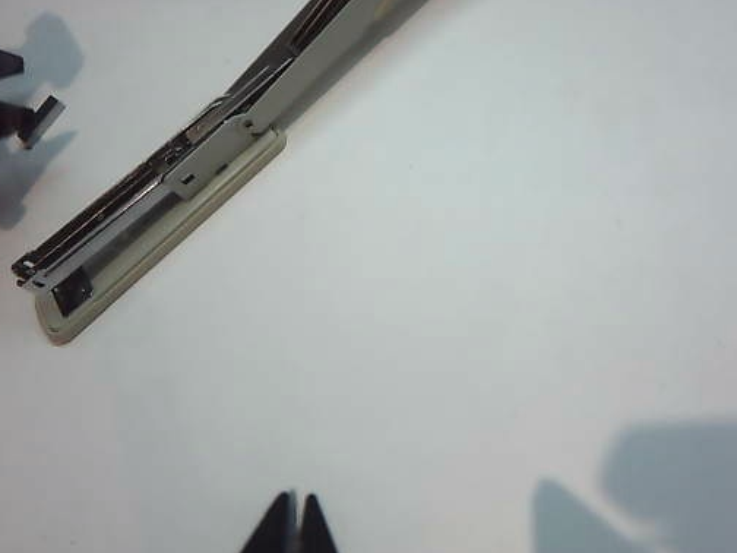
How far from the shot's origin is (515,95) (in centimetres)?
29.7

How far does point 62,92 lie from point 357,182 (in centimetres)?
23.5

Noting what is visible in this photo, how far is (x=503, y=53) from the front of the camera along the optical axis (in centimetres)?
30.8

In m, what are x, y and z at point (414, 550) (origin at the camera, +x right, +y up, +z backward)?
(0.017, -0.100, -0.247)

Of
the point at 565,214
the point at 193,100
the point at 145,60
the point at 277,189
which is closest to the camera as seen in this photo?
the point at 565,214

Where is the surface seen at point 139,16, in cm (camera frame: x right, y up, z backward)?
(-14.8, 16.8, -42.3)

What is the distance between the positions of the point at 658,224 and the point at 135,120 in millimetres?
291

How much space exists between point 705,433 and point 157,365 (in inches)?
9.20

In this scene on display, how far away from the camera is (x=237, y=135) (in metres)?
0.327

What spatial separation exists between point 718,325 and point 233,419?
196mm

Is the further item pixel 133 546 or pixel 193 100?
pixel 193 100

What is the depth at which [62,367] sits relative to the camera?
34.3 cm

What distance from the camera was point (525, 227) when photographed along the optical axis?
0.897 feet

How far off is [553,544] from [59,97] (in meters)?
0.387

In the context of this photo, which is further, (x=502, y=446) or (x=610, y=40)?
(x=610, y=40)

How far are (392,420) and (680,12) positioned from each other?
0.686 feet

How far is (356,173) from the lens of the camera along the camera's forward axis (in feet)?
1.034

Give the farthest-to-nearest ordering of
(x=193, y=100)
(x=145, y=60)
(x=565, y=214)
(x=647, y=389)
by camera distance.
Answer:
(x=145, y=60) → (x=193, y=100) → (x=565, y=214) → (x=647, y=389)

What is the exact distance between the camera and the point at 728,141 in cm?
25.5

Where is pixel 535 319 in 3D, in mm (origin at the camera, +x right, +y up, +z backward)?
(65, -17, -259)

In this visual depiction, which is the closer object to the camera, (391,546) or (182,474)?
(391,546)

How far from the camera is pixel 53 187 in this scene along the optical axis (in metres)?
0.395

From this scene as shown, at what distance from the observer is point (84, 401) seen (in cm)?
32.9
